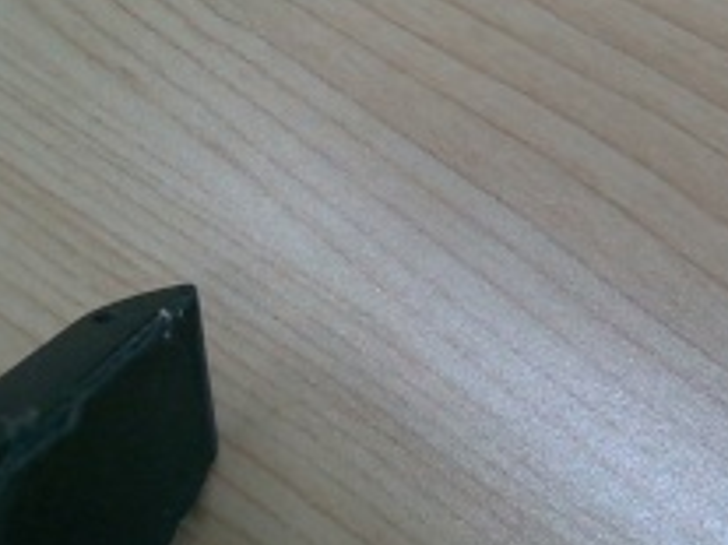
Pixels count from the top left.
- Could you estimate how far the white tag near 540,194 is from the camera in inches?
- Not in view
- Locate the bare worktop with one point.
- 613,114
- Give me the direct distance from point 522,409 to point 244,494. Give it in inches.
- ~1.4 inches
